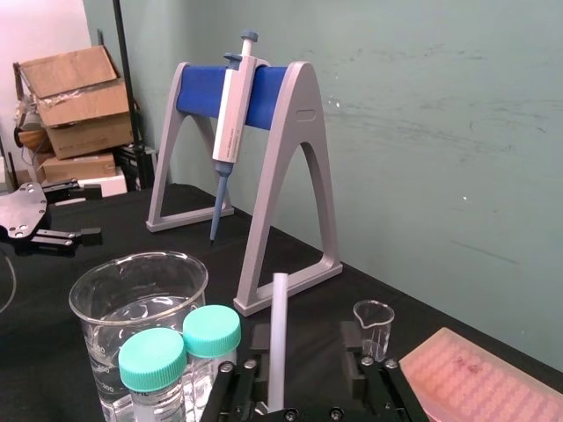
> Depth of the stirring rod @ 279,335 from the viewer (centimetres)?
Around 17.0 centimetres.
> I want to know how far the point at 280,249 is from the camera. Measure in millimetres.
I'd say 557 millimetres.
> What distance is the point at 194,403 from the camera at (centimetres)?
I'd estimate 20.4 centimetres.
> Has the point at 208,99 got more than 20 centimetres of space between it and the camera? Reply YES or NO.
YES.
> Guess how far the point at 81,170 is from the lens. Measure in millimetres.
Roughly 1643 millimetres.
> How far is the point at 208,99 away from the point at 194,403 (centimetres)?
The distance is about 39.3 centimetres.
